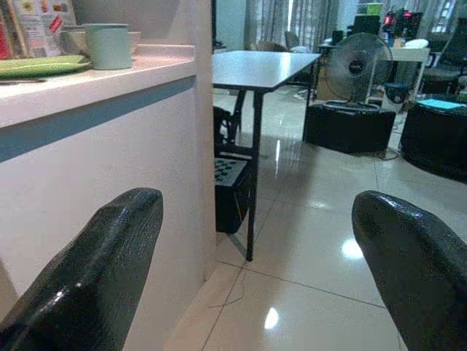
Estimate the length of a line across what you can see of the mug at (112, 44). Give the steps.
Physical size ≈ 7.8 cm
Opposite edges: (87, 48), (129, 43)
Apparent size = √((129 − 87)² + (48 − 43)²) = 42 px
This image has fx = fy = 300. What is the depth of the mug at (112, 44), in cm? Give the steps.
Distance = focal length × physical size / apparent size = 300 × 7.8 / 42 = 55.7 cm
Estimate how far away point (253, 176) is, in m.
1.022
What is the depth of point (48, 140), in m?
0.420
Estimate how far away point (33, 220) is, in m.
0.418
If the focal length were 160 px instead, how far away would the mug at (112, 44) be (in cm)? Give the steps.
Distance = focal length × physical size / apparent size = 160 × 7.8 / 42 = 29.7 cm
